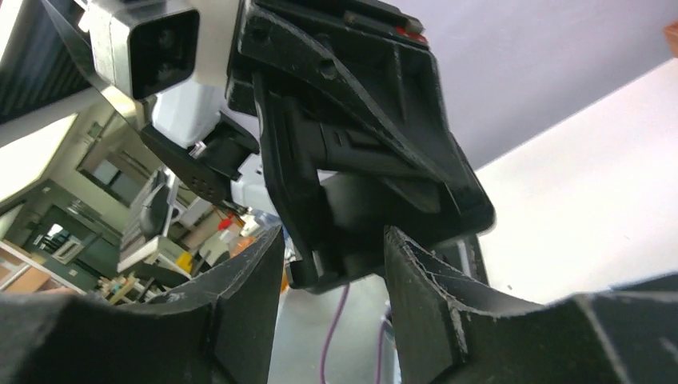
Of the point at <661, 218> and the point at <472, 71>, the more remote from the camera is the point at <472, 71>.
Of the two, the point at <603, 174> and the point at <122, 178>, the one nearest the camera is the point at <603, 174>.
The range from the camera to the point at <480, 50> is 0.579 metres.
